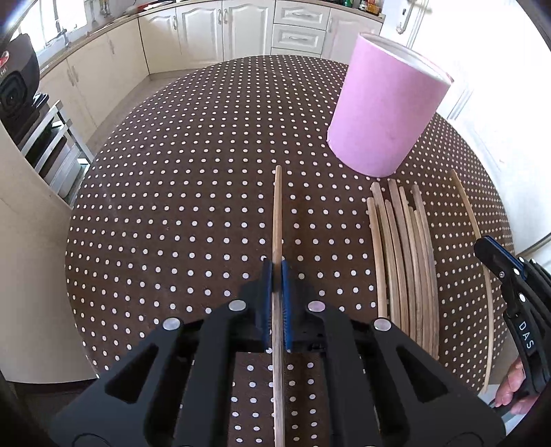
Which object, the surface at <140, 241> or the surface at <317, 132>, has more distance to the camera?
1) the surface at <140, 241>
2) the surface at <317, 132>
2)
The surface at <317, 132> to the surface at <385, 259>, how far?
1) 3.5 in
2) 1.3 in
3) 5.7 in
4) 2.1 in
3)
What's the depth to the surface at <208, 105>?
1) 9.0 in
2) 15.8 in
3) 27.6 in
1)
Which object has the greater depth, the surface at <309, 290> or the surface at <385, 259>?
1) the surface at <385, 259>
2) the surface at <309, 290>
1)
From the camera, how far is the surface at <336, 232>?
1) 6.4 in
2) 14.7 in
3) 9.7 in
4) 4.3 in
1)
